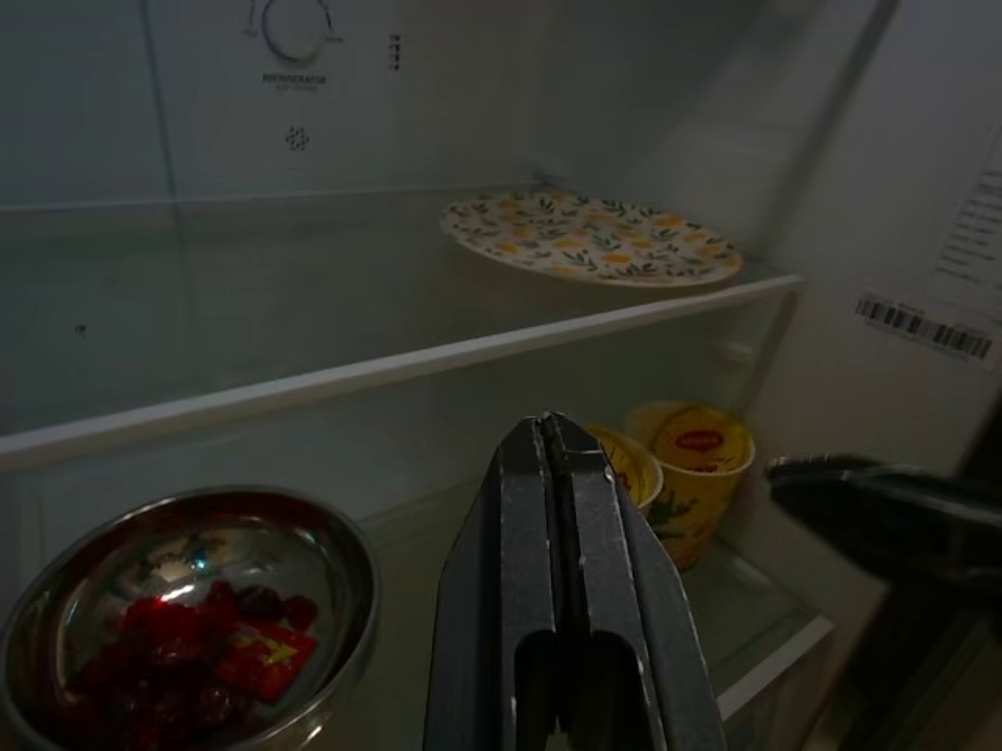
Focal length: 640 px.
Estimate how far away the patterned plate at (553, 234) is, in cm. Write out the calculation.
Physical size ≈ 18.7 cm
Opposite edges: (442, 218), (741, 262)
Size in pixels = √((741 − 442)² + (262 − 218)²) = 302 px
Depth = focal length × physical size / size in pixels = 640 × 18.7 / 302 = 39.6 cm
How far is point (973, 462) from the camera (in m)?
0.34
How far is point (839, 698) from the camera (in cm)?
44.9
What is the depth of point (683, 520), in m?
0.41
